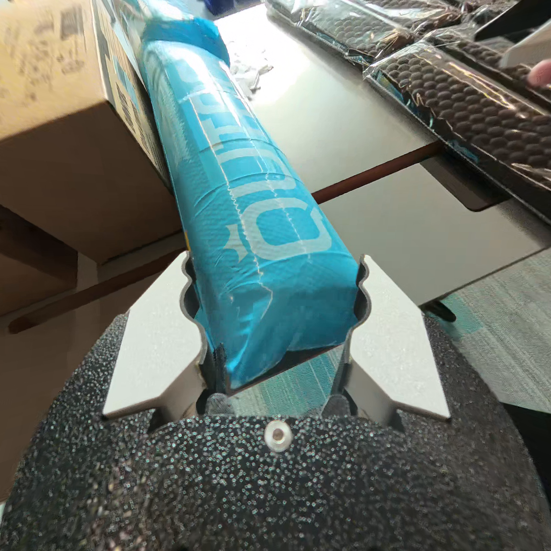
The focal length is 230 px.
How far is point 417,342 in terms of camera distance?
76 mm

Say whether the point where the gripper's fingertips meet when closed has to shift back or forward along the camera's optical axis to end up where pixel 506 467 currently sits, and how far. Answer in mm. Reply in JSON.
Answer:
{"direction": "back", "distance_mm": 104}

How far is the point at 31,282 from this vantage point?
10.02 inches

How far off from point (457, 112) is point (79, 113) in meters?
0.406

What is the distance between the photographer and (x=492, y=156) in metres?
0.263

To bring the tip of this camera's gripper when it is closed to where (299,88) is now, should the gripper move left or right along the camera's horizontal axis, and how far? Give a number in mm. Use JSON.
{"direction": "right", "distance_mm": 41}

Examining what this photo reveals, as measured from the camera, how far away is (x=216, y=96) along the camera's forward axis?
0.206 m

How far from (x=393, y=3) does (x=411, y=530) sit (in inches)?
27.09

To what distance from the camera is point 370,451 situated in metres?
0.047

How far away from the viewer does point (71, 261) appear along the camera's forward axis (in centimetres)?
29.4

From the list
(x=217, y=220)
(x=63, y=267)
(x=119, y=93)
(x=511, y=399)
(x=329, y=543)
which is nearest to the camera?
(x=329, y=543)

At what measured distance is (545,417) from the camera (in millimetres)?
403

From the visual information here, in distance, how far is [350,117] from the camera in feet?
1.149

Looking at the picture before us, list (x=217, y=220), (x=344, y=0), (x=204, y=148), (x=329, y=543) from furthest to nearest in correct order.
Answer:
(x=344, y=0) > (x=204, y=148) > (x=217, y=220) > (x=329, y=543)

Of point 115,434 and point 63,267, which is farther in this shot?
point 63,267

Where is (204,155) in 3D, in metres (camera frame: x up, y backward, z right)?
(0.088, -0.170, -0.052)

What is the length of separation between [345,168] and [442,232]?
14.3cm

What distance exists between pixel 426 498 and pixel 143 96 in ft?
1.517

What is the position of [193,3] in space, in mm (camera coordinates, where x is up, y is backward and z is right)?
(3172, -2694, -955)

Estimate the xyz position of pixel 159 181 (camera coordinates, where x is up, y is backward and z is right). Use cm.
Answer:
(9.5, -23.4, -11.7)

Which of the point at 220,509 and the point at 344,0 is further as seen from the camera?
the point at 344,0

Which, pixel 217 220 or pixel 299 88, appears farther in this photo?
pixel 299 88

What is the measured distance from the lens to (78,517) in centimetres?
4.0

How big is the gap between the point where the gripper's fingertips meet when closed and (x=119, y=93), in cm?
21.8

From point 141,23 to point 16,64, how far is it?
0.188 meters

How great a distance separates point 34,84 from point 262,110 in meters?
0.288

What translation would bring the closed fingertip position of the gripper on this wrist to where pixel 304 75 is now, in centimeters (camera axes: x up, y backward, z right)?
(33.9, -25.8, 5.1)
